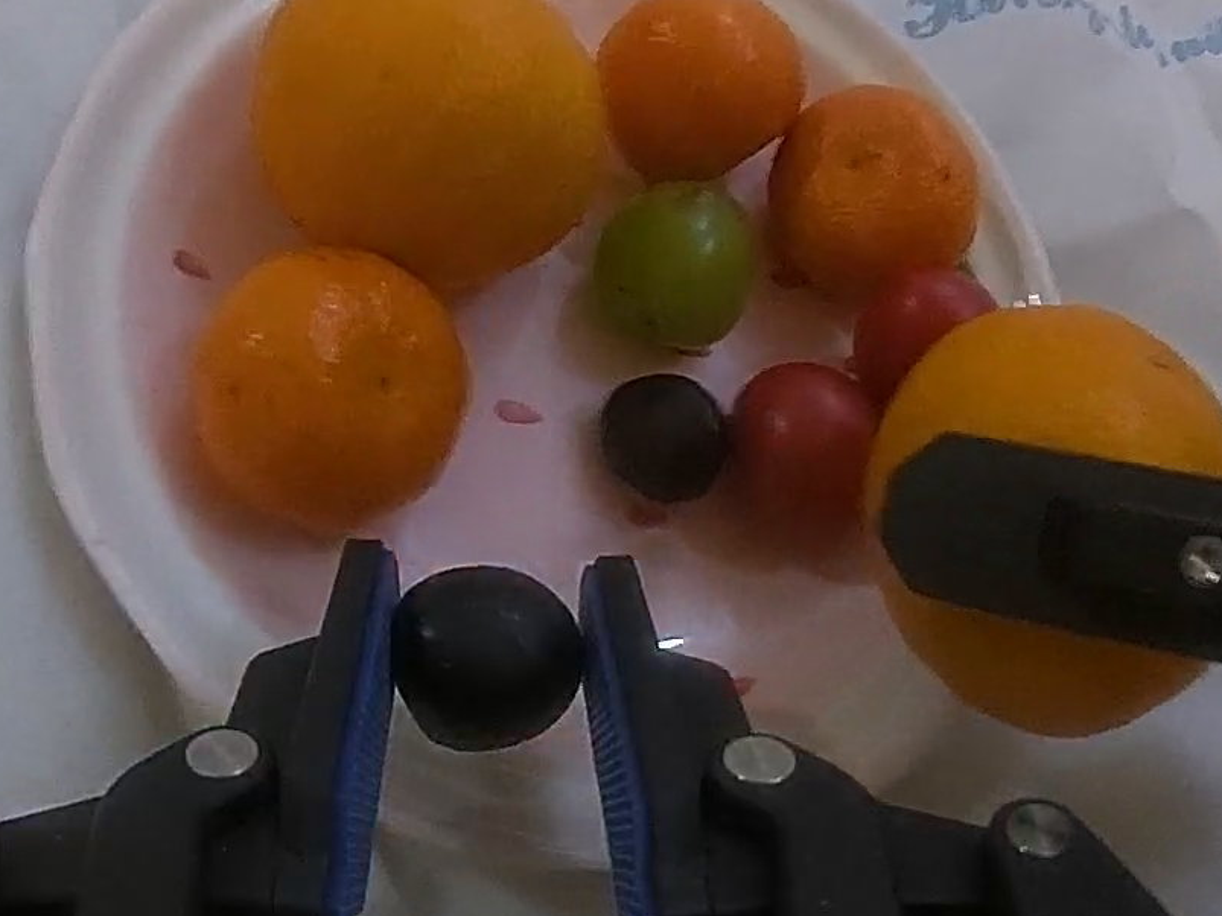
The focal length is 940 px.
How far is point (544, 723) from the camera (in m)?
0.110
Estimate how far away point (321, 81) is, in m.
0.139
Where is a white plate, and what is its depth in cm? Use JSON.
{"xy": [90, 218], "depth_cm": 14.7}
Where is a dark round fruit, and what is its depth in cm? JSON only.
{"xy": [486, 655], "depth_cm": 10.6}
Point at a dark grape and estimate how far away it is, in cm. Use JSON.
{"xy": [662, 435], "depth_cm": 16.0}
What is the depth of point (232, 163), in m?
0.165
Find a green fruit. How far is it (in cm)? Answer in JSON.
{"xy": [671, 259], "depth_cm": 16.6}
